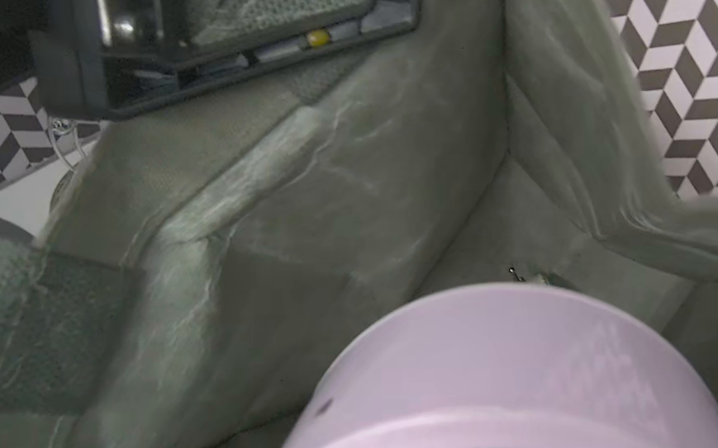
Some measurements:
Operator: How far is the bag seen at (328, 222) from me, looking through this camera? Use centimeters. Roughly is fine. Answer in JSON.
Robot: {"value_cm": 23}
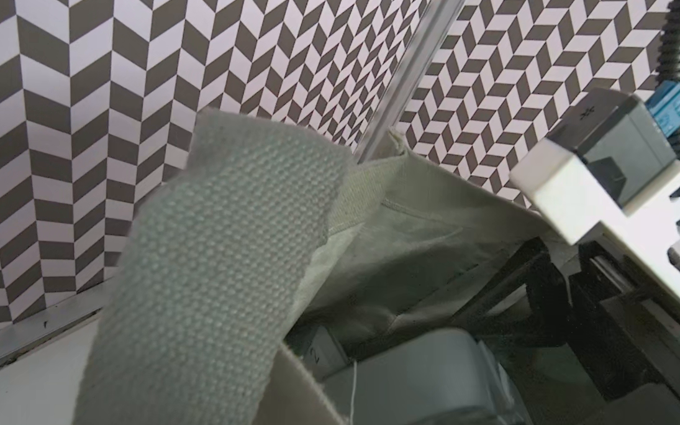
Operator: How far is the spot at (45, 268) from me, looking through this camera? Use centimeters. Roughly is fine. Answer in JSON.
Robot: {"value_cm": 36}
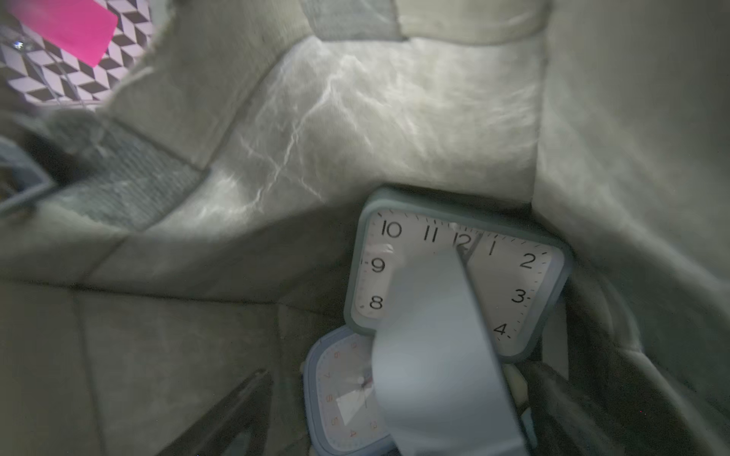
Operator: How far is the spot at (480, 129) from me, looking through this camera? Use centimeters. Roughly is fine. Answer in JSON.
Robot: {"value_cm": 8}
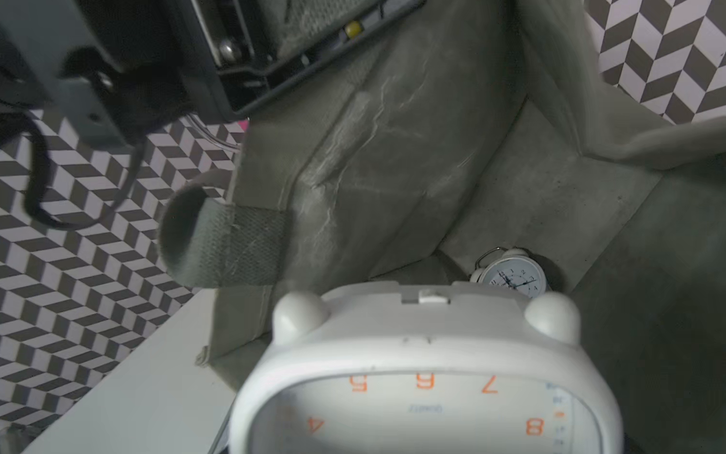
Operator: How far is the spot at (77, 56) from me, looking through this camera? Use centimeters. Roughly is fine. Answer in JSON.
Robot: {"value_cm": 10}
